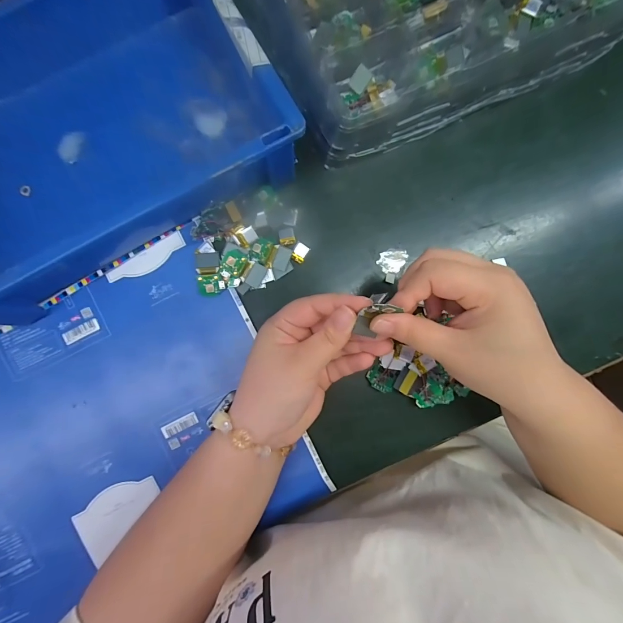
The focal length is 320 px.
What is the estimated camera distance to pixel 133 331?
0.295 m

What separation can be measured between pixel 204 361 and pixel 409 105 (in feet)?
0.918

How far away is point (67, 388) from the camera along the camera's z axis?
29.4cm

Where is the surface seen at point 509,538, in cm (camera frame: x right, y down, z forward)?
(11.4, 13.1, 18.7)

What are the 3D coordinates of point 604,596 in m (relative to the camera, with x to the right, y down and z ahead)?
(0.143, 0.140, 0.159)

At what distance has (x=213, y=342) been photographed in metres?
0.294

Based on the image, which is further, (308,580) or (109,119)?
(109,119)

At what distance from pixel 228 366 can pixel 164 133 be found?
0.723 feet

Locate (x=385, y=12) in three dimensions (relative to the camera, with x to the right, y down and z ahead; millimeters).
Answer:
(62, -249, 271)

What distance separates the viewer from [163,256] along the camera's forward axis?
0.977 ft

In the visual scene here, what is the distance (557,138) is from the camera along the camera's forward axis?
1.076ft

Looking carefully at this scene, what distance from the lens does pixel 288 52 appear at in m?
0.274

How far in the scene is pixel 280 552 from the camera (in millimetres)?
215

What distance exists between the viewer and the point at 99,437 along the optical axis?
29.5 cm

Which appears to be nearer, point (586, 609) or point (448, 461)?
point (586, 609)

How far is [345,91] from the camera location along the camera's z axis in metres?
0.267

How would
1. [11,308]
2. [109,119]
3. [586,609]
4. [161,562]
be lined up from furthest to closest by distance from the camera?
[109,119] → [11,308] → [161,562] → [586,609]

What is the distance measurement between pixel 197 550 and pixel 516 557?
20.1cm

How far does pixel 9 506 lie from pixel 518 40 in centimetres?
59.3

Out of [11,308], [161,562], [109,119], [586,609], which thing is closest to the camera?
[586,609]

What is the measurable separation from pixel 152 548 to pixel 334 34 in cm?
42.3

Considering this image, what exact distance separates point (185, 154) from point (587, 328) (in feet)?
1.364

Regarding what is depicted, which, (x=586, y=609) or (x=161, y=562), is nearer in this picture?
(x=586, y=609)
